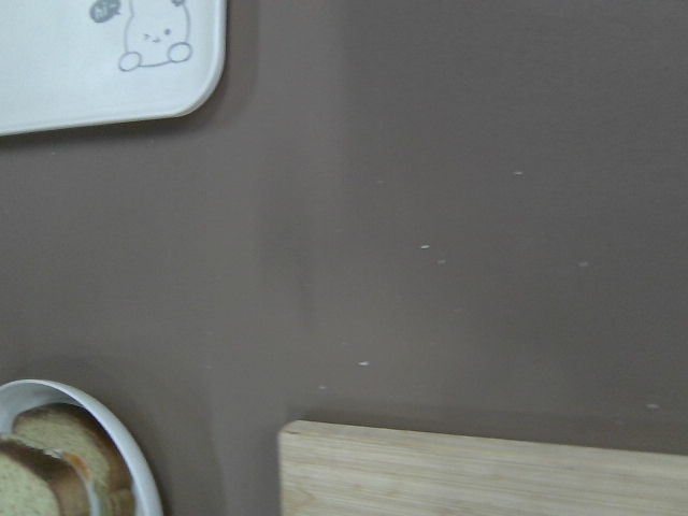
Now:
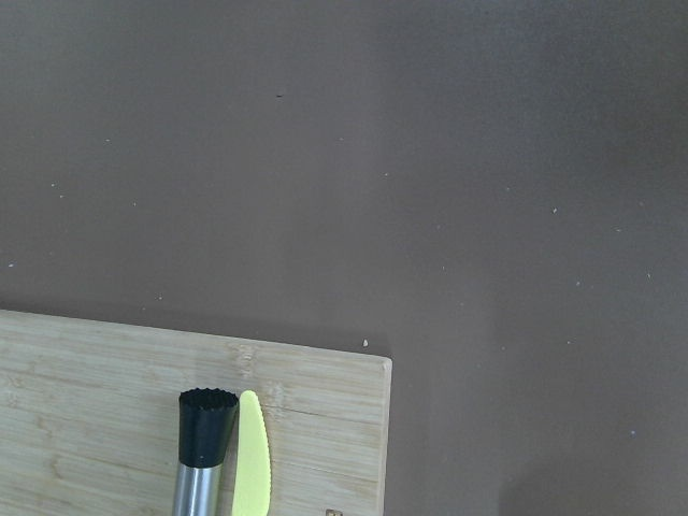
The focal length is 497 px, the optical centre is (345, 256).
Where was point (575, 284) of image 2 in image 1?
out of view
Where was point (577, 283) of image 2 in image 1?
out of view
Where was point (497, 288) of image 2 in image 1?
out of view
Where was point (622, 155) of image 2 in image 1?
out of view
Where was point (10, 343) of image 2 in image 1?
[401, 481]
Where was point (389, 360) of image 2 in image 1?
out of view
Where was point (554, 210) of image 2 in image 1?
out of view
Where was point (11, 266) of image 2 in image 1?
[363, 364]
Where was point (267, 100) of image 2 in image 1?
out of view
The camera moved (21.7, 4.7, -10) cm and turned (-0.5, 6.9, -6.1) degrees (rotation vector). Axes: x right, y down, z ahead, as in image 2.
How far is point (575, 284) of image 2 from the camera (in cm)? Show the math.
In image 1: out of view, so can't triangulate
Estimated depth ≈ 25.6 cm
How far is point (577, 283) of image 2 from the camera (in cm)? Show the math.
In image 1: out of view, so can't triangulate
Estimated depth ≈ 25.6 cm
